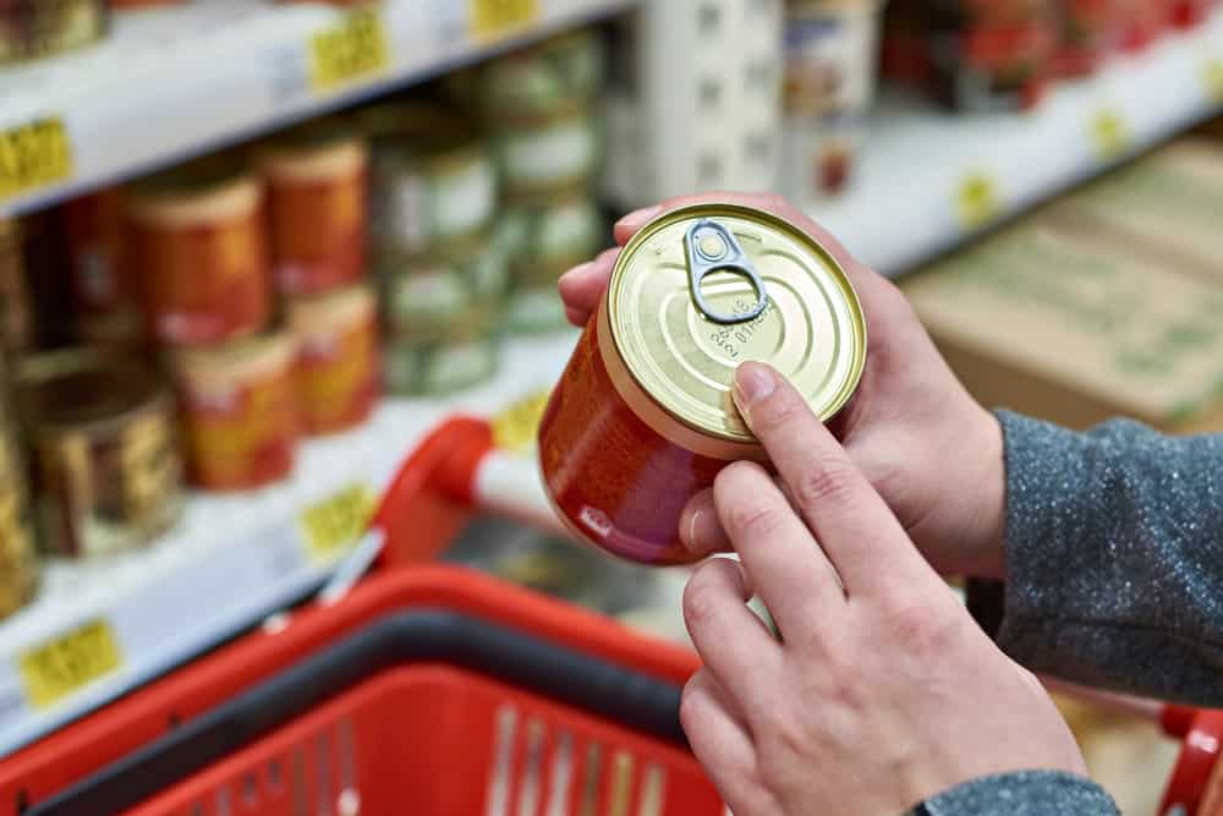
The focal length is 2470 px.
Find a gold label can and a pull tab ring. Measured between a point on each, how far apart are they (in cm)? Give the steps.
Gold label can: at (686, 368), depth ≈ 73.8 cm
Pull tab ring: at (719, 258), depth ≈ 76.3 cm
Gap in the image plane ≈ 3.6 cm
Depth gap = 76.3 - 73.8 = 2.5 cm
Straight-line distance = √(gap in the image plane² + depth gap²) = √(3.6² + 2.5²) = 4.4 cm
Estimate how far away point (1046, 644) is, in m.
0.853
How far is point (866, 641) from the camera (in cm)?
68.6
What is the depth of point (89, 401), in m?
1.113
